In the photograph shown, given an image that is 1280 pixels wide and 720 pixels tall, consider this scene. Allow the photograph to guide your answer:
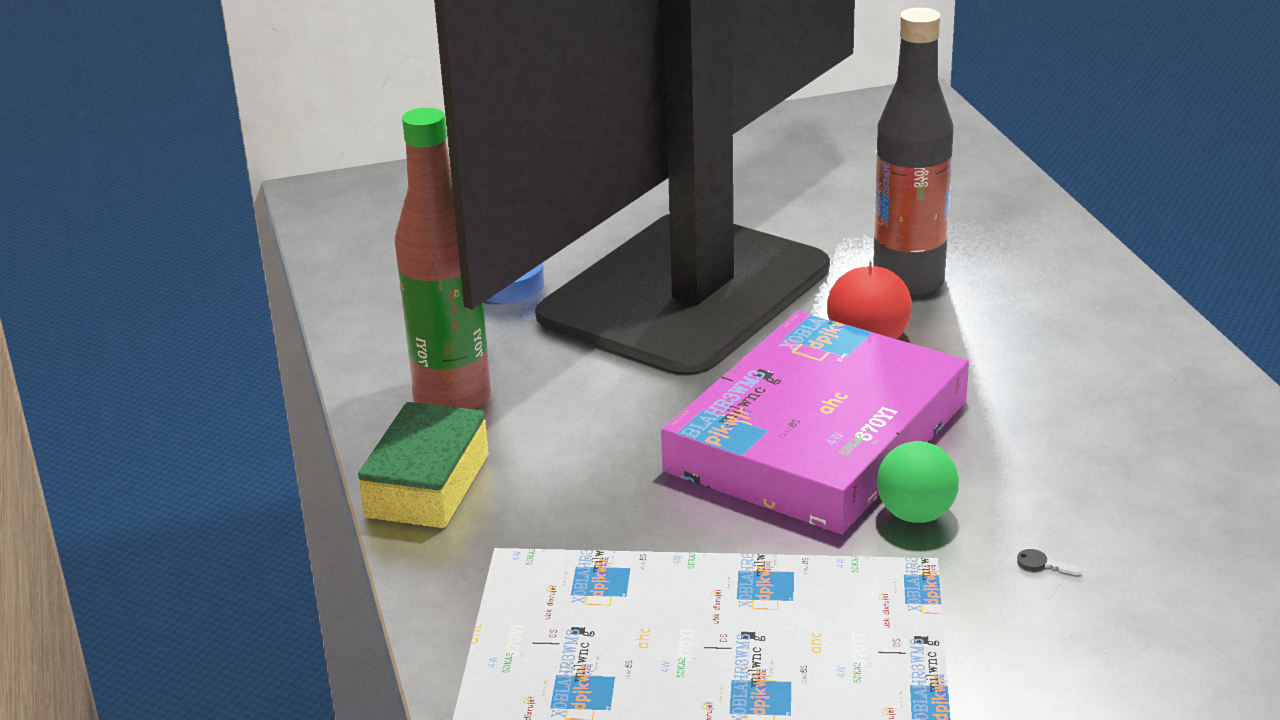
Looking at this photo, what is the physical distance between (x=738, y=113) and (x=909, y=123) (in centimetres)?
15.0

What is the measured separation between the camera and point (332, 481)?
196.9 centimetres

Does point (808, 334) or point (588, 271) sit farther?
point (588, 271)

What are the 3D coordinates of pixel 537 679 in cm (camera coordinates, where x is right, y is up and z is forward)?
(-6.3, -19.7, 116.6)

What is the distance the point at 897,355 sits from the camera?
1404mm

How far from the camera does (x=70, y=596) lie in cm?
244.8

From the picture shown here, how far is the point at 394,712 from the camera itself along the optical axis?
2148 mm

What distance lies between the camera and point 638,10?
1391 millimetres

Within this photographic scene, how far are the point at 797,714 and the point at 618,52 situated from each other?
1.694 ft

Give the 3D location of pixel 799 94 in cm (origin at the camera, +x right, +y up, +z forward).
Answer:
(16.0, 26.6, 189.5)

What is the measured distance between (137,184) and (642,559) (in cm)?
244.4

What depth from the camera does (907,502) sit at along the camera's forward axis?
1.260 m

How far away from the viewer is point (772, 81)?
5.198ft

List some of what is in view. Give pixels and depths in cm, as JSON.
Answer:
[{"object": "ball", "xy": [918, 482], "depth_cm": 125.6}, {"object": "bottle", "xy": [914, 162], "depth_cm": 149.2}]

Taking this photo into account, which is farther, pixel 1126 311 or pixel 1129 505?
pixel 1126 311

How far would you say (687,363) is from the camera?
145.8 cm

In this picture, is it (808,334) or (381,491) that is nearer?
(381,491)

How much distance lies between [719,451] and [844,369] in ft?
0.449
